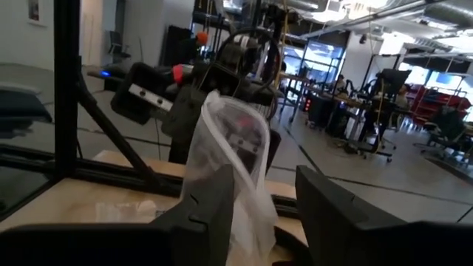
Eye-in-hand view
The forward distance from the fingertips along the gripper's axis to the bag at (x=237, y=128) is 5.5 centimetres.
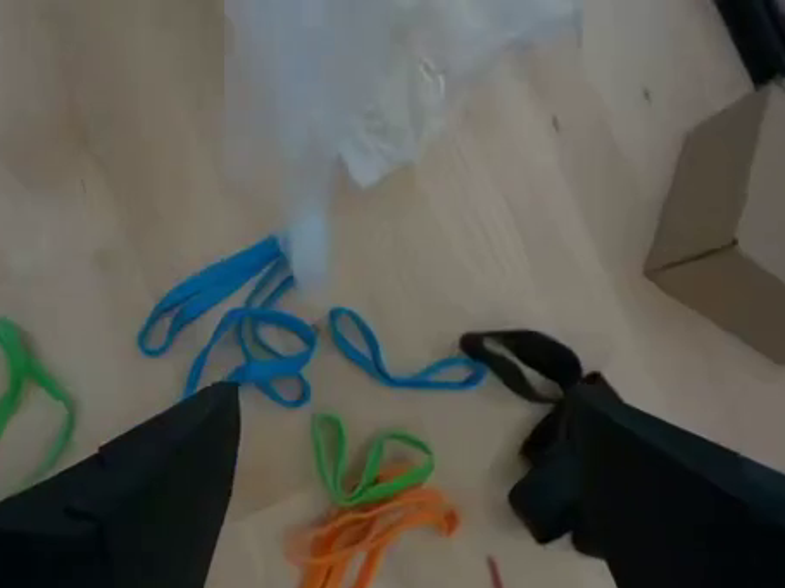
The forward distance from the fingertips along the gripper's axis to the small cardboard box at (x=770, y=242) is 15.6 centimetres.
